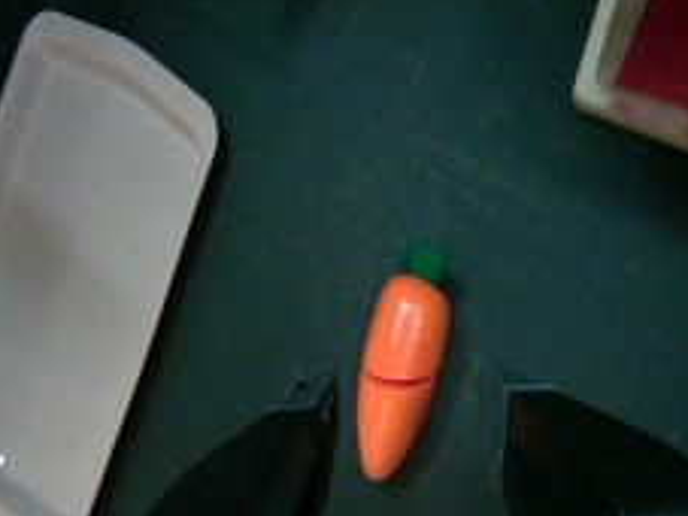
1. Looking at the carrot, how wide is it, in inches?
Around 1.2 inches.
2. What distance separates the carrot from the camera, in inches?
Around 8.5 inches.
3. What depth does the camera see the white plate at (104, 159) at, in inches?
Around 11.9 inches.
4. how far apart the carrot at (410, 323) and the white plate at (104, 159)
Give it in inches.
Around 8.9 inches.
